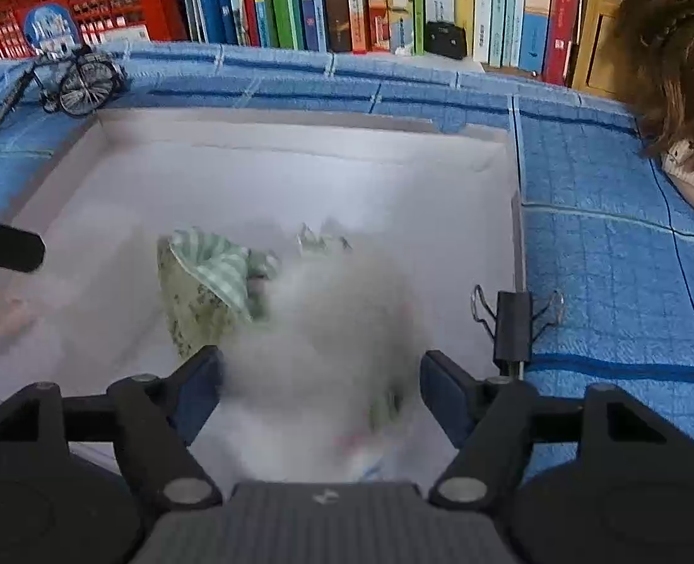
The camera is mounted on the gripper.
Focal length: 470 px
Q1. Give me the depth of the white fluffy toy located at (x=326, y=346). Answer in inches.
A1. 5.9

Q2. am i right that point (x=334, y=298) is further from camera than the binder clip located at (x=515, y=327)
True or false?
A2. false

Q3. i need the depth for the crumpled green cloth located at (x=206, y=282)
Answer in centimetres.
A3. 16.3

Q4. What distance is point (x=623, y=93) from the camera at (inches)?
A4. 12.7

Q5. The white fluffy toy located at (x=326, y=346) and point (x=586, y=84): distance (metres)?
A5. 0.346

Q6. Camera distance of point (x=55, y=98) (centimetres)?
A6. 38.3

